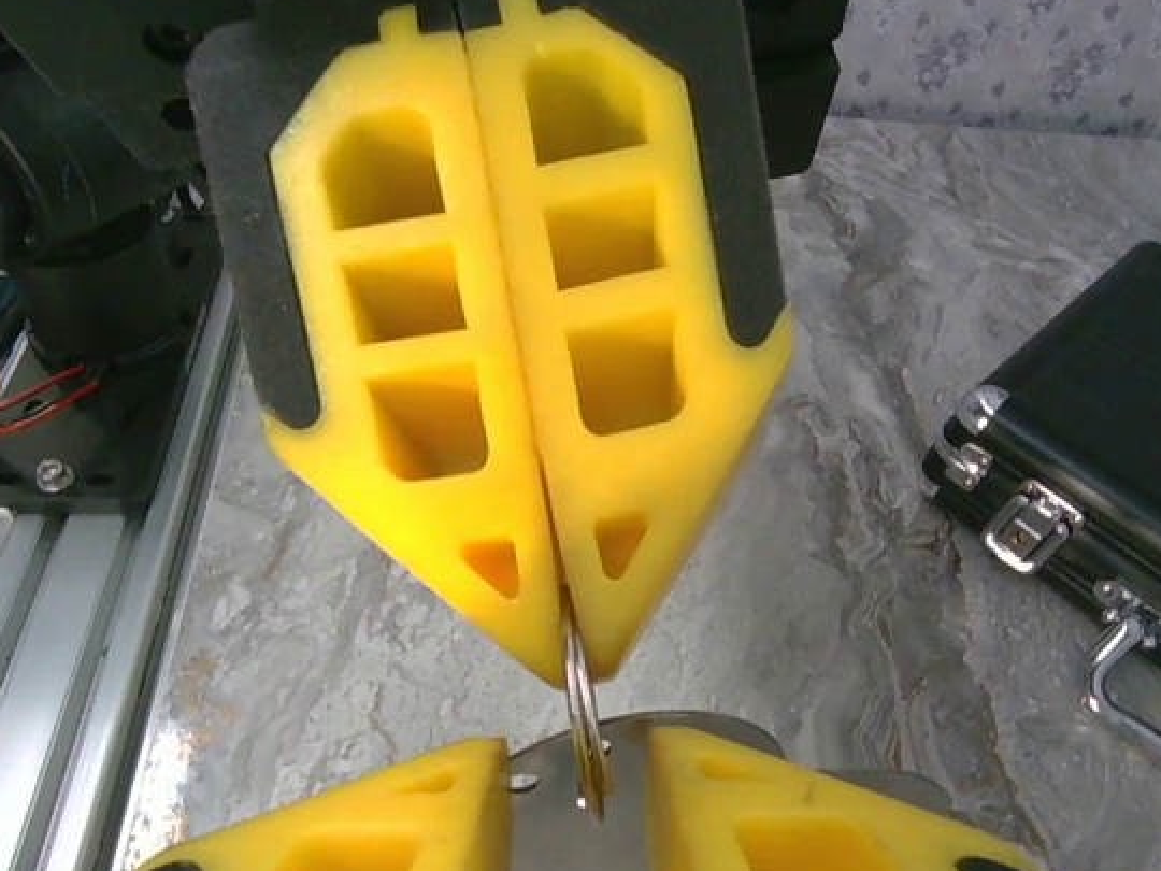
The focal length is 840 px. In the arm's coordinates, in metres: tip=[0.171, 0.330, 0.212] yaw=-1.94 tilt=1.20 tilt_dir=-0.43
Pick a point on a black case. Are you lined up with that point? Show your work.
Black case: pixel (1099, 459)
Going straight down, the gripper lands at: (580, 772)
Error right in the image ≈ 0.225 m
Error up in the image ≈ 0.179 m
Image right, in the arm's axes = (cos(yaw), sin(yaw)) = (cos(-1.94), sin(-1.94)) = (-0.361, -0.933)
Image up, in the arm's axes = (-sin(yaw), cos(yaw)) = (0.933, -0.361)
Move = error right × image right + error up × image up = 0.225 × (-0.361, -0.933) + 0.179 × (0.933, -0.361) = (0.086, -0.275) m
Target = tip + move = (0.171, 0.330) + (0.086, -0.275) = (0.257, 0.055) m
Length of the move = √(0.086² + (-0.275)²) = 0.288 m
Lined up (within 0.02 m)? 0.288 ≥ 0.02, so no
